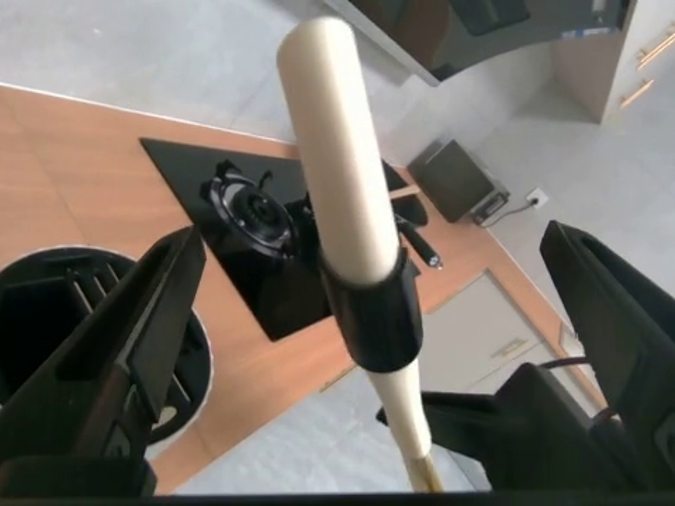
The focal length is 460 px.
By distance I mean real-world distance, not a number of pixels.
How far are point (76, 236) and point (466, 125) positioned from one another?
1755 millimetres

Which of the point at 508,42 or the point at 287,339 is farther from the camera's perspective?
the point at 508,42

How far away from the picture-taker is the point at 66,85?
67.3 centimetres

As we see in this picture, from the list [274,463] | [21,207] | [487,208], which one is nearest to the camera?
[21,207]

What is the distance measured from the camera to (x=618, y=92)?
1811 millimetres

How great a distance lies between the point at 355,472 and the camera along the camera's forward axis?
1879mm

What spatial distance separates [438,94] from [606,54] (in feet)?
1.850

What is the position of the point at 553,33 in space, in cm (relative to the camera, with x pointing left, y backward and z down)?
(-52.5, -110.0, -53.7)

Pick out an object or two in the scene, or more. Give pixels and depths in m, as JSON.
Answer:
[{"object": "black cooktop", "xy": [245, 231], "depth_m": 0.796}]

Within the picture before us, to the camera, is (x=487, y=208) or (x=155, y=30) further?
(x=487, y=208)

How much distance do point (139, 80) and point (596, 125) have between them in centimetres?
213.7

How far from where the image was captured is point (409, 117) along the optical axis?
1.526 metres

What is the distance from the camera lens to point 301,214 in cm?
98.7

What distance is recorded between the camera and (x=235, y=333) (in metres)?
0.631

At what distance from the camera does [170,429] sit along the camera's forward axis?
0.255 metres

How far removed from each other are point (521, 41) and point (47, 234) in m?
1.106

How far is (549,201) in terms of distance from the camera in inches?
88.69

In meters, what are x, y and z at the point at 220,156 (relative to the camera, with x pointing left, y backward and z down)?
(0.239, -0.918, -0.194)
